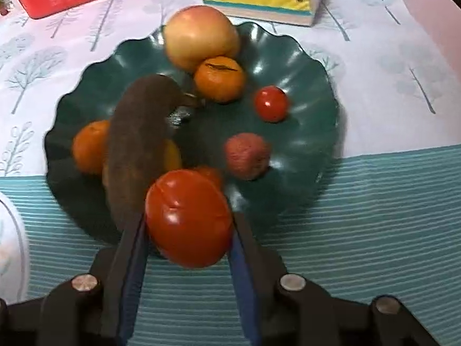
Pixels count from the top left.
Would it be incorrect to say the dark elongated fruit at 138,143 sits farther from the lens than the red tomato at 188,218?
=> No
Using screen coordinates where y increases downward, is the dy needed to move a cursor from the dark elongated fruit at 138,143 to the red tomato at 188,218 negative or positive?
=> Positive
